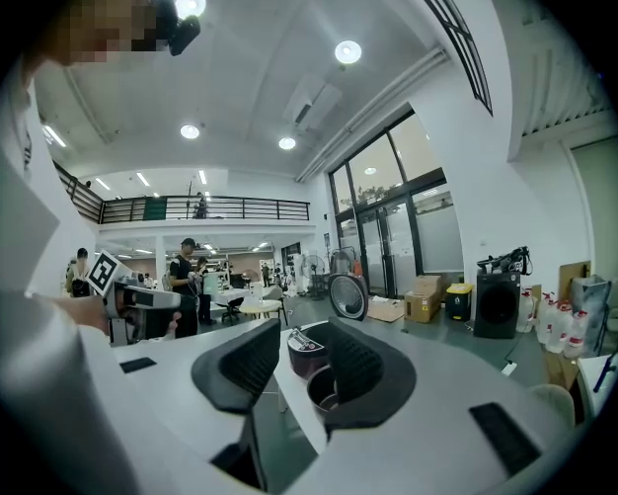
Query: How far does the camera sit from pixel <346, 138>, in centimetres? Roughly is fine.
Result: 378
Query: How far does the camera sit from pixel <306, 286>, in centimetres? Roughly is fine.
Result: 550
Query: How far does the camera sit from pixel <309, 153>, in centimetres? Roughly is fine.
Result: 505
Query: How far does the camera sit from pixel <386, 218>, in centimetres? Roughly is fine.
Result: 351
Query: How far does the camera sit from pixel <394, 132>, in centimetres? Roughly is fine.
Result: 293
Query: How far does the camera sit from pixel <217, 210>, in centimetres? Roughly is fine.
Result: 413
